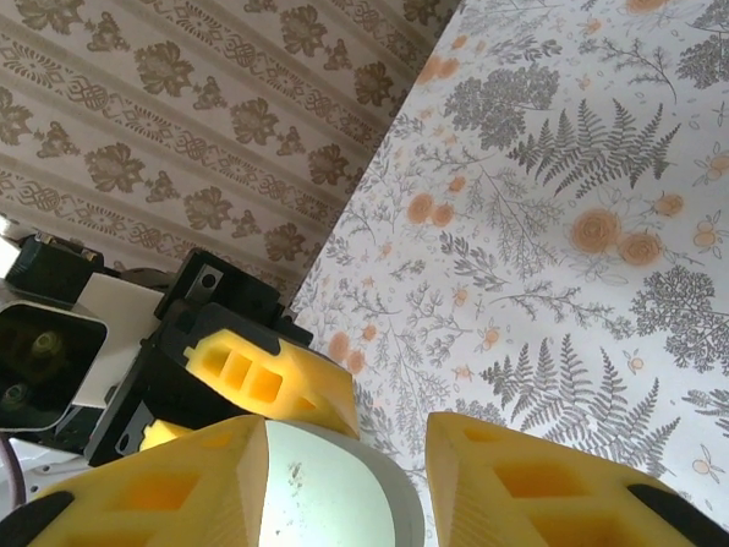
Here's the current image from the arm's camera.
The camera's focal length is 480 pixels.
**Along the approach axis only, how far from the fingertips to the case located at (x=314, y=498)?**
1.4 centimetres

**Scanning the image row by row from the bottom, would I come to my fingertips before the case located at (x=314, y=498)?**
no

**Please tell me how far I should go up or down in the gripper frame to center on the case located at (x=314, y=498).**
3.6 centimetres down

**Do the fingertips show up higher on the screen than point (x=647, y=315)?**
no

